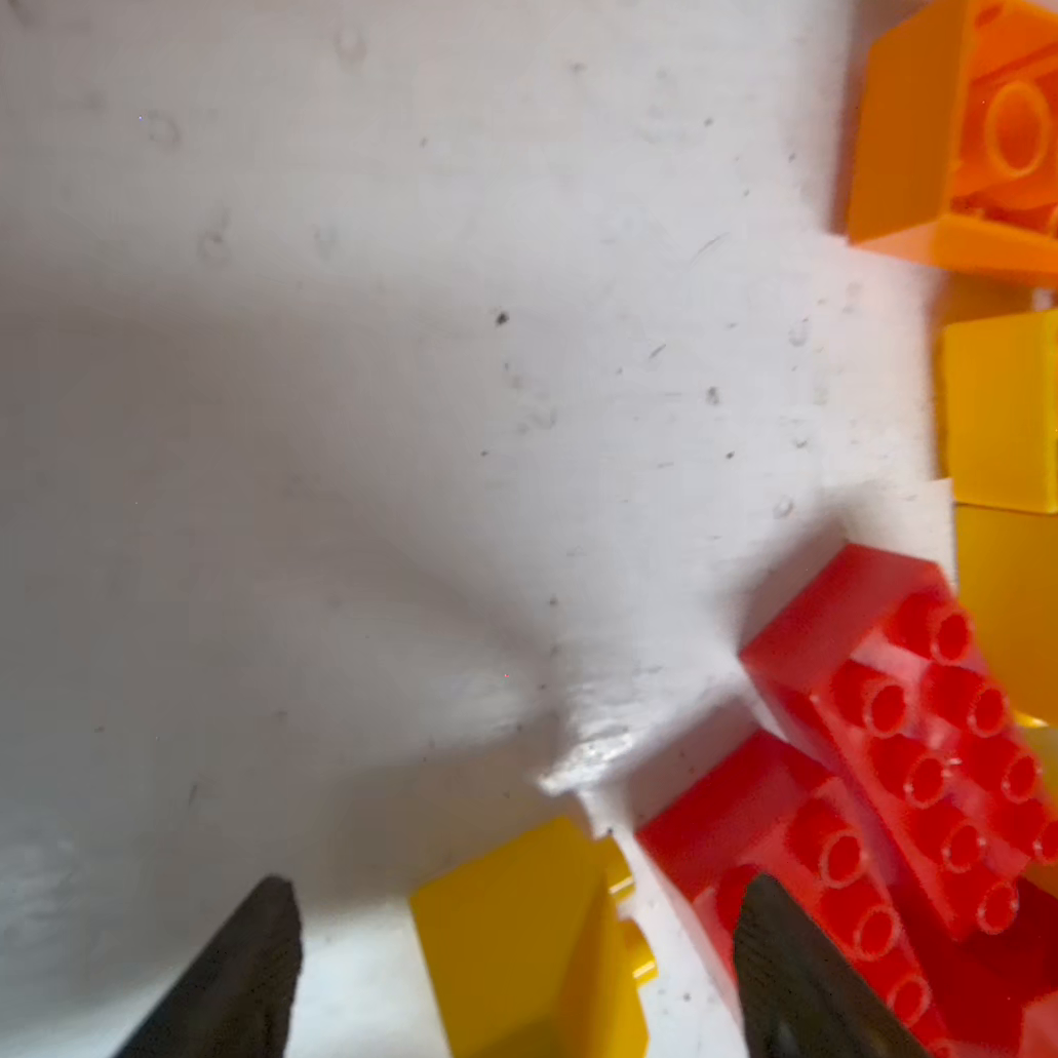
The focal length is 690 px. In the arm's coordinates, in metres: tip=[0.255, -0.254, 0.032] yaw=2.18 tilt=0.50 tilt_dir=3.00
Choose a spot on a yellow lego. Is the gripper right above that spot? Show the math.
Yellow lego: pixel (523, 989)
Going straight down, the gripper lands at: (471, 829)
Error right in the picture ≈ -0.001 m
Error up in the picture ≈ -0.007 m
Picture right, in the arm's axes = (cos(yaw), sin(yaw)) = (cos(2.18), sin(2.18)) = (-0.572, 0.820)
Picture up, in the arm's axes = (-sin(yaw), cos(yaw)) = (-0.820, -0.572)
Move = error right · picture right + error up · picture up = -0.001 · (-0.572, 0.820) + (-0.007) · (-0.820, -0.572) = (0.006, 0.003) m
New position = tip + move = (0.255, -0.254) + (0.006, 0.003) = (0.261, -0.251) m
Distance to move = √(0.006² + 0.003²) = 0.007 m
Lined up (within 0.02 m)? 0.007 < 0.02, so yes
